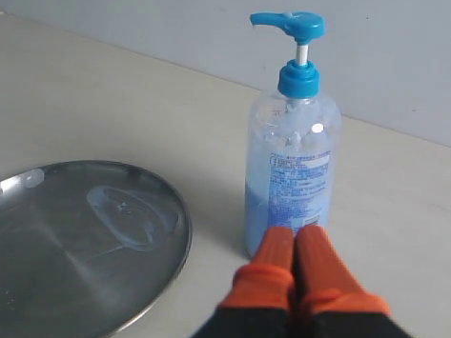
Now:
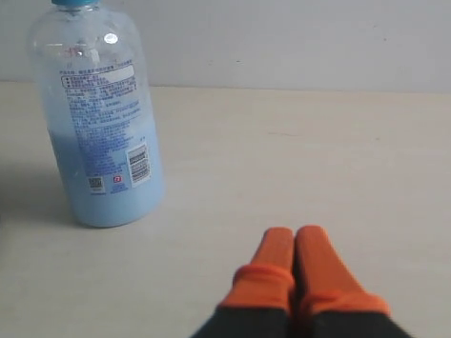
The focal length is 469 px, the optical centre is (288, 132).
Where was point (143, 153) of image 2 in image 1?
[316, 221]
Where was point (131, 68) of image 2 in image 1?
[327, 157]
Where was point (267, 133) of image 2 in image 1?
[426, 201]
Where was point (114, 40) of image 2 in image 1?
[320, 129]
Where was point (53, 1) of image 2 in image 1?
[279, 88]
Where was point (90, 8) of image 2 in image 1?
[307, 101]
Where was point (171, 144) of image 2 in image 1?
[334, 187]
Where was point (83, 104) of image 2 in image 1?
[282, 180]
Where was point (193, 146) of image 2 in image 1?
[353, 196]
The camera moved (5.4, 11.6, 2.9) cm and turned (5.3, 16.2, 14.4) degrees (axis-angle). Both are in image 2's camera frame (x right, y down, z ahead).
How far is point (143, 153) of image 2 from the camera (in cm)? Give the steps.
Match in image 1: (316, 221)
Lens distortion: small
Corrected for the turn = (316, 221) rotated by (-5.3, -16.2, -14.4) degrees = (210, 275)
Disparity in y = 275 - 153 = 122 px
Pixels from centre = 275 - 132 = 143 px
Depth = (focal length * move down - pixels from centre * move ahead) / disparity = (469 * 11.6 - 143 * 2.9) / 122 = (5440.4 - 414.7) / 122 = 5025.7 / 122 = 41.2 cm
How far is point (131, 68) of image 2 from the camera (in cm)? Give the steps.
Match in image 1: (327, 157)
Lens distortion: small
Corrected for the turn = (327, 157) rotated by (-5.3, -16.2, -14.4) degrees = (205, 208)
Disparity in y = 208 - 68 = 140 px
Pixels from centre = 208 - 132 = 76 px
Depth = (focal length * move down - pixels from centre * move ahead) / disparity = (469 * 11.6 - 76 * 2.9) / 140 = (5440.4 - 220.4) / 140 = 5220 / 140 = 37.3 cm
